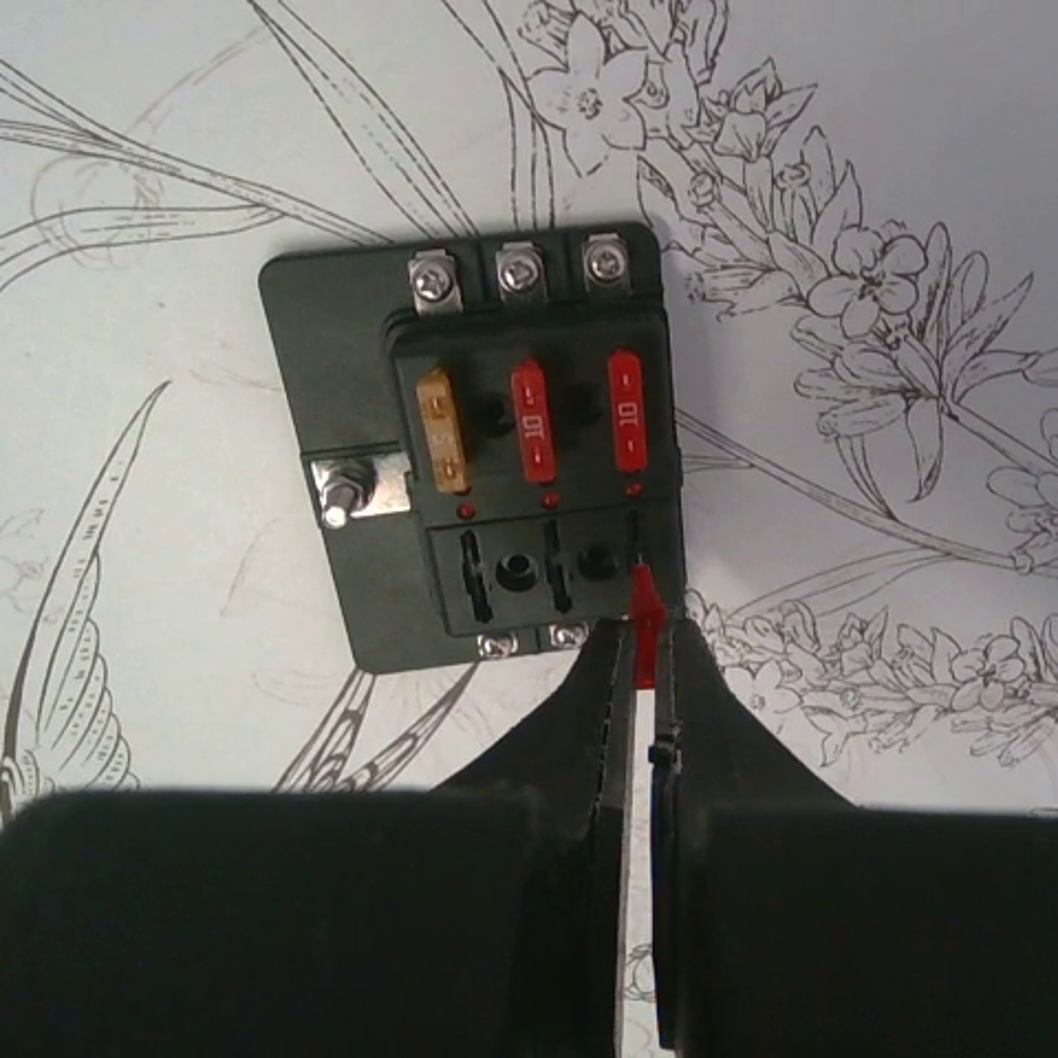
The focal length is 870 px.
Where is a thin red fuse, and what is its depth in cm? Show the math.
Location: (527, 380)
Endpoints: (525, 360), (540, 482)
Size in the image = sqrt((540 - 525)^2 + (482 - 360)^2) = 123 px
Physical size: about 2.0 cm
Distance from the camera = focal length * physical size / size in the image = 870 * 2.0 / 123 = 14.1 cm
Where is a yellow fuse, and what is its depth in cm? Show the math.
Location: (435, 386)
Endpoints: (431, 372), (453, 491)
Size in the image = sqrt((453 - 431)^2 + (491 - 372)^2) = 121 px
Physical size: about 2.0 cm
Distance from the camera = focal length * physical size / size in the image = 870 * 2.0 / 121 = 14.4 cm
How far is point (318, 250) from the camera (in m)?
0.153
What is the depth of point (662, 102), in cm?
15.1
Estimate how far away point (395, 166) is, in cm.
14.9
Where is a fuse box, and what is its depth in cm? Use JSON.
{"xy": [479, 384], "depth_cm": 14.5}
